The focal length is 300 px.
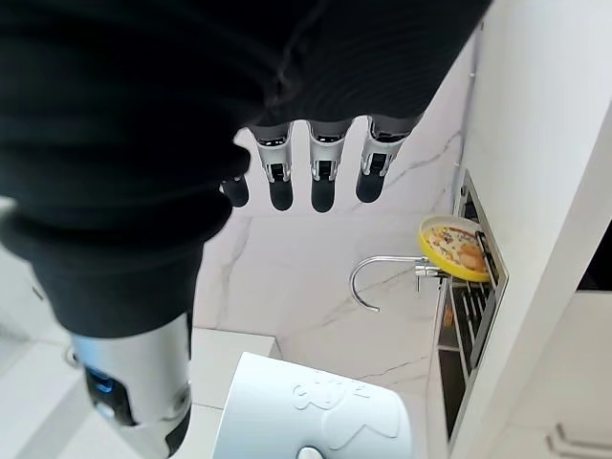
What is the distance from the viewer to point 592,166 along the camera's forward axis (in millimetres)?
291

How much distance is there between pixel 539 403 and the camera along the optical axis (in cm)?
59.1

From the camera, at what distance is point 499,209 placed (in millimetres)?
540

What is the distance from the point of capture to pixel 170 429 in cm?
9.0

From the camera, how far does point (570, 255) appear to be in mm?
347

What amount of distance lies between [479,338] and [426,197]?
16.30 inches

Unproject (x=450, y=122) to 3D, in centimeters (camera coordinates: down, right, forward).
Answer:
(-30.3, 39.1, 74.0)

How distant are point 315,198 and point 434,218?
19.82 inches

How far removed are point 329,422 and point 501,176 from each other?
0.59 meters

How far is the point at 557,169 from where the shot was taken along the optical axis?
367mm

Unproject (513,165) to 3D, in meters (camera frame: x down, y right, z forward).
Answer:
(-0.131, 0.362, 0.491)

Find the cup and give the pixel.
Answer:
(316, 417)

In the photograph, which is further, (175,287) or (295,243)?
(295,243)

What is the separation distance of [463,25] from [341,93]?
0.092ft

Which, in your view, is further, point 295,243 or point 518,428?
point 295,243

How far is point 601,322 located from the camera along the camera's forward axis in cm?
42.9

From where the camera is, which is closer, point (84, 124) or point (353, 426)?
point (84, 124)

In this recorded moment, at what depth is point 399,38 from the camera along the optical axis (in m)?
0.06
